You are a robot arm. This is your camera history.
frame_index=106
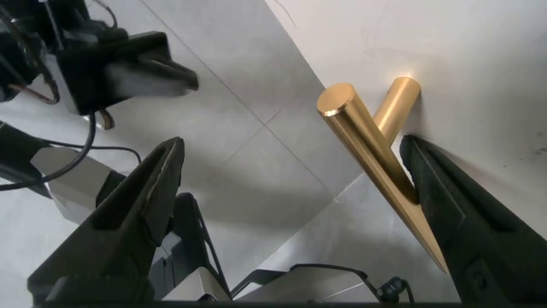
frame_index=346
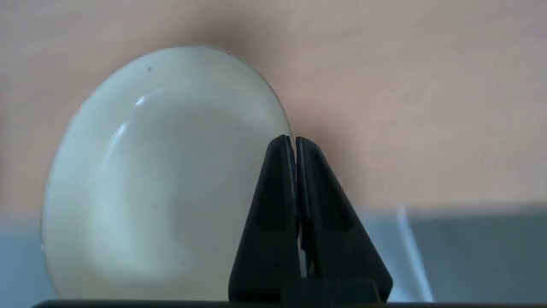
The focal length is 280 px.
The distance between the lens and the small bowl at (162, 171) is 7 inches.
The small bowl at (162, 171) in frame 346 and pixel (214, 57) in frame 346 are 3 inches apart.
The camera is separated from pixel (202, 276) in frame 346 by 6 inches.
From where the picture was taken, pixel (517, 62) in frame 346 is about 7 inches away.
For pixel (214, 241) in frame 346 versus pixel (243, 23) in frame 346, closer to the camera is pixel (214, 241) in frame 346.
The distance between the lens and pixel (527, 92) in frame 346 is 6 inches.
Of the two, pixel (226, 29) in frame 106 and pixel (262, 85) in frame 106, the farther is pixel (262, 85) in frame 106.
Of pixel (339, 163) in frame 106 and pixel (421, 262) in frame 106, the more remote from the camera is pixel (339, 163) in frame 106.
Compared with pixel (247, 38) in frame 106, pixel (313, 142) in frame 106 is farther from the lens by 8 inches.
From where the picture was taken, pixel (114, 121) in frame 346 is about 7 inches away.
